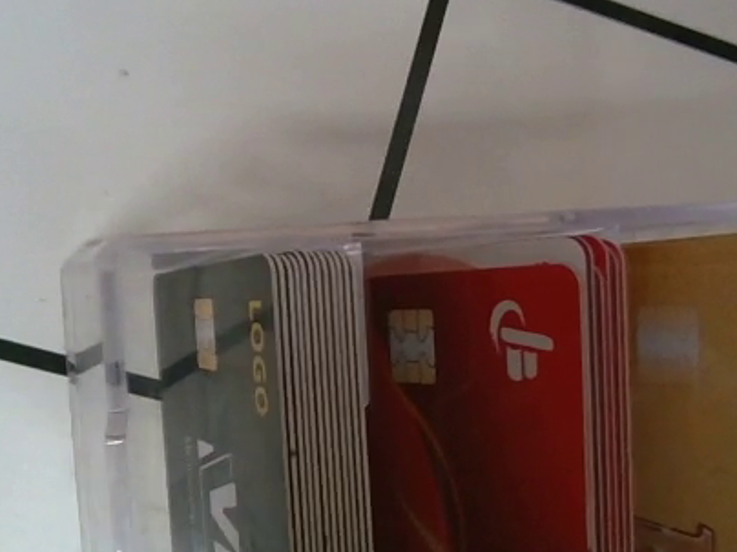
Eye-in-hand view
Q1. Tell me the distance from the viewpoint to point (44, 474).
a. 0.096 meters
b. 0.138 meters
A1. b. 0.138 meters

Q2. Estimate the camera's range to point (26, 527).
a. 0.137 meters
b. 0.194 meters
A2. a. 0.137 meters

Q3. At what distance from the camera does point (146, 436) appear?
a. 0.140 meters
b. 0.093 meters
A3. a. 0.140 meters

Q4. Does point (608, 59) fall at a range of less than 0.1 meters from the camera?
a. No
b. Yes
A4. a. No

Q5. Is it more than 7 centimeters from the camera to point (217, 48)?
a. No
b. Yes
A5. b. Yes

